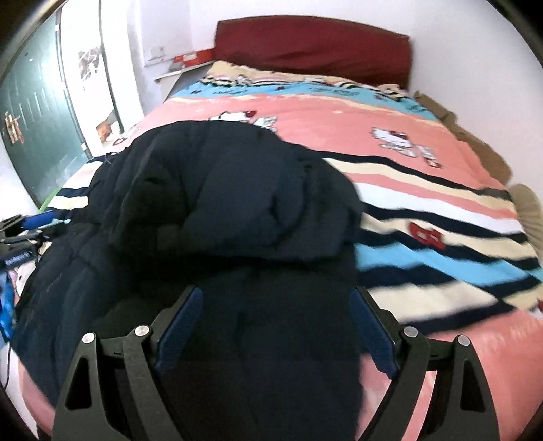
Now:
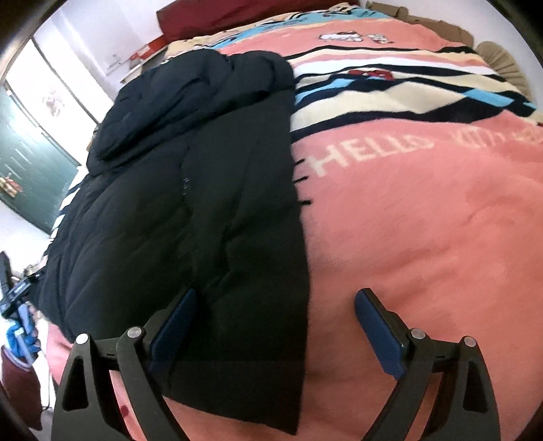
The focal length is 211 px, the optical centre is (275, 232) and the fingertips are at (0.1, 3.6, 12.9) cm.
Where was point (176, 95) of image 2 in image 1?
[244, 229]
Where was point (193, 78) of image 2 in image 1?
[267, 205]
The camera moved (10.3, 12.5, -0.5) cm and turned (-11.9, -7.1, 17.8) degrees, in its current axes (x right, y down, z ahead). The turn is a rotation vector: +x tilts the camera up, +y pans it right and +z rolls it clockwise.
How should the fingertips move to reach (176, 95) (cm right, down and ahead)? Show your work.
Match in image 1: (244, 229)
Lens distortion: too large to triangulate
Depth by eye ≈ 18.7 cm
Right of the camera ≈ -11.4 cm
Down from the camera ≈ -15.8 cm
Offset = (right, down, depth) - fingertips = (-11.4, -15.8, 18.7) - (0.1, 3.6, 12.9) = (-11.5, -19.4, 5.8) cm
Between the fingers? no
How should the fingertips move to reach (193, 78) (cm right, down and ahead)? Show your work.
Match in image 1: (267, 205)
Lens distortion: too large to triangulate
Depth by eye ≈ 19.2 cm
Right of the camera ≈ -9.9 cm
Down from the camera ≈ -18.8 cm
Offset = (right, down, depth) - fingertips = (-9.9, -18.8, 19.2) - (0.1, 3.6, 12.9) = (-10.0, -22.4, 6.3) cm
Between the fingers? no
